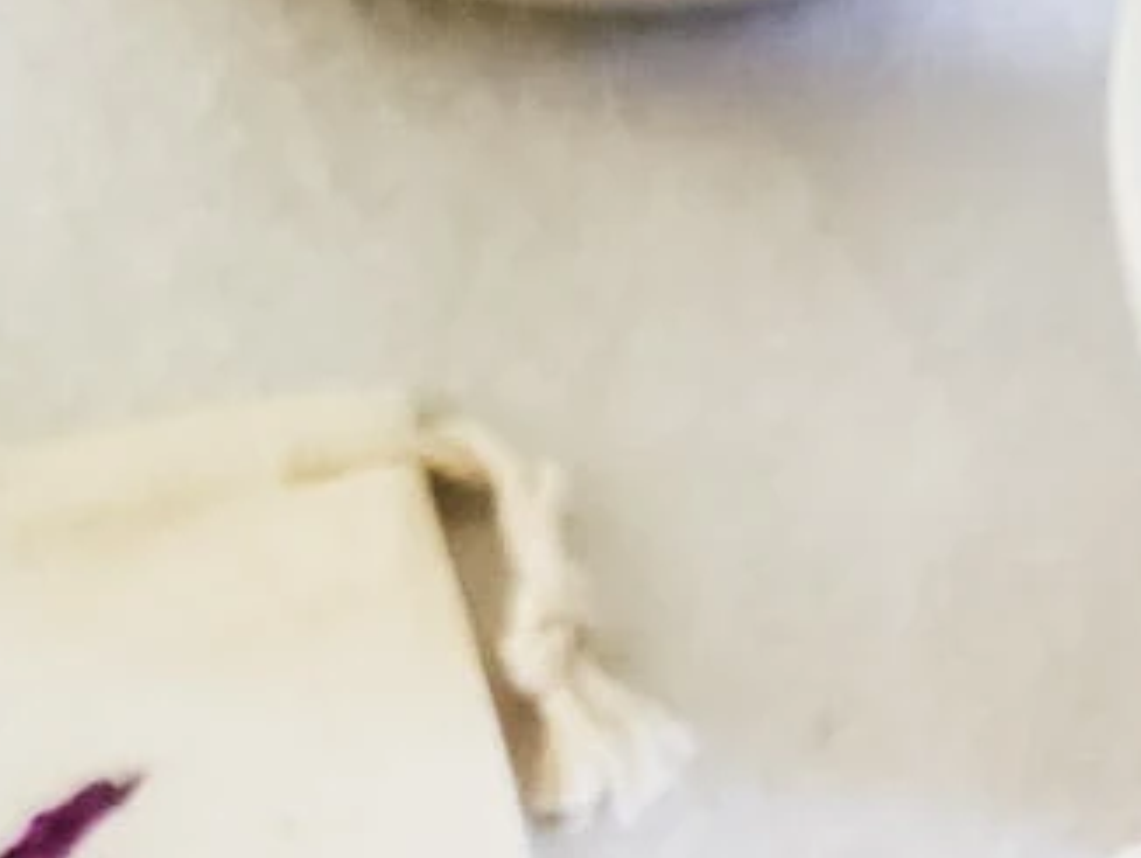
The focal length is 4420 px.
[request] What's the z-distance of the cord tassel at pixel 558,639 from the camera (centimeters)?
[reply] 31.2
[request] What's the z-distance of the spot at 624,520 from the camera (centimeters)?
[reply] 32.5
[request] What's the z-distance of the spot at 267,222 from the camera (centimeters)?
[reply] 34.1
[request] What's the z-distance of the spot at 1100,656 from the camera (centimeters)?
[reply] 31.9
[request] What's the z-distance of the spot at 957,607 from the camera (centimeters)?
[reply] 32.1
